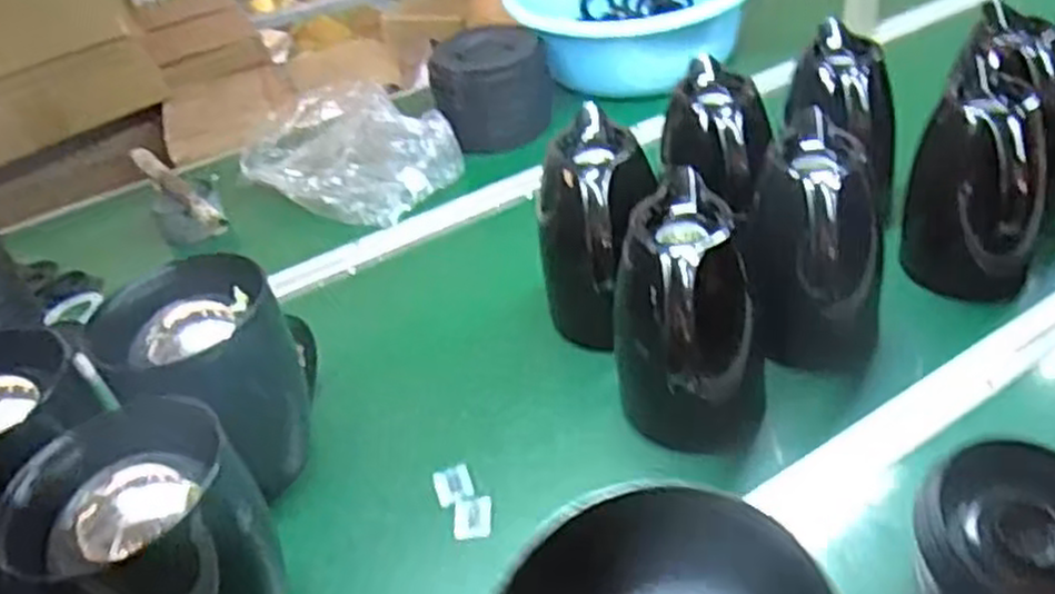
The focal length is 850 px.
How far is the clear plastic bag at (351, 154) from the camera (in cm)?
110.3
